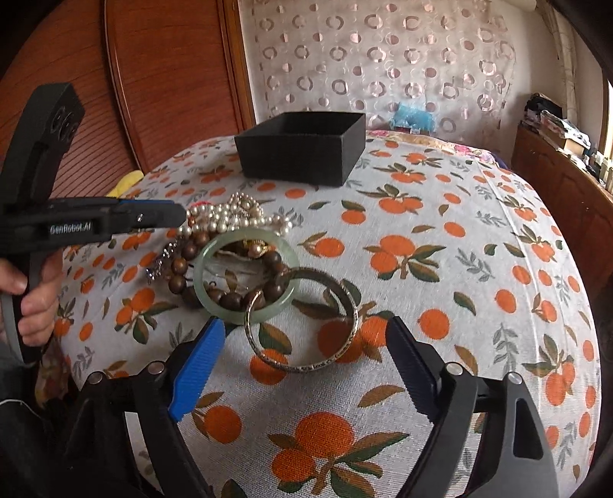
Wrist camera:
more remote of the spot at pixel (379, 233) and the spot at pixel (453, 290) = spot at pixel (379, 233)
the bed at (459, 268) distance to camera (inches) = 5.9
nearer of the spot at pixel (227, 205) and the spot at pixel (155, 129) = spot at pixel (227, 205)
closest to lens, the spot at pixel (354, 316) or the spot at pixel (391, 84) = spot at pixel (354, 316)
